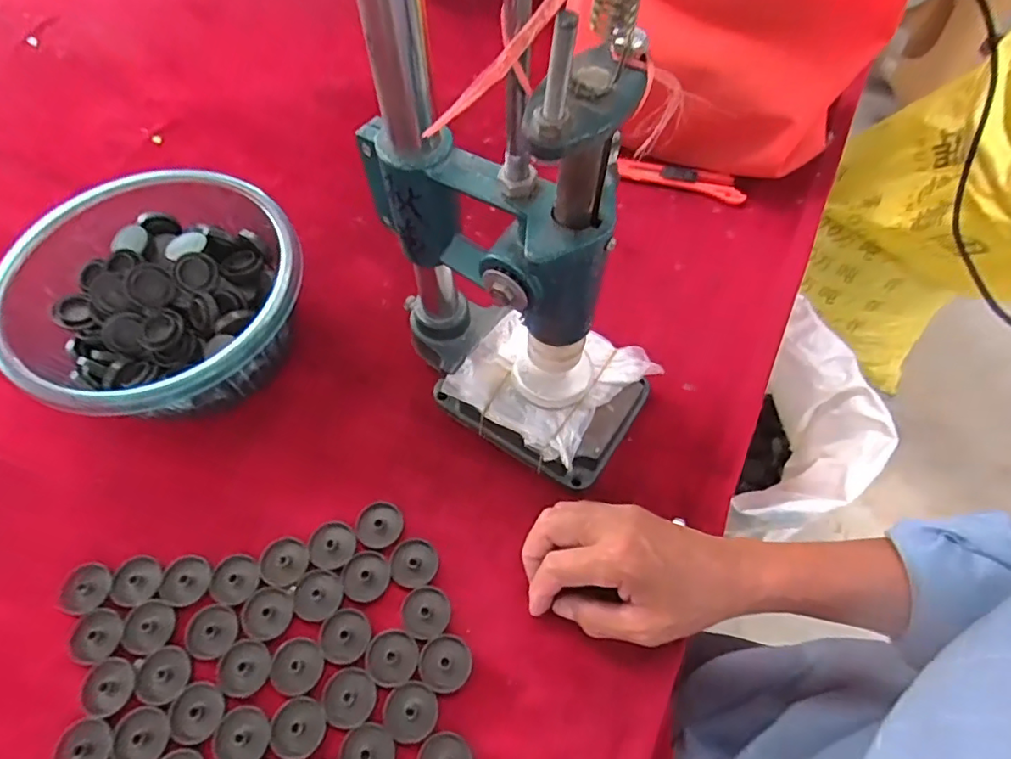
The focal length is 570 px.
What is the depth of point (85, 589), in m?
0.392
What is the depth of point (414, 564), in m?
0.399
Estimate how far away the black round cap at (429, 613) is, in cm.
38.7
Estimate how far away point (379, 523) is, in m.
0.411
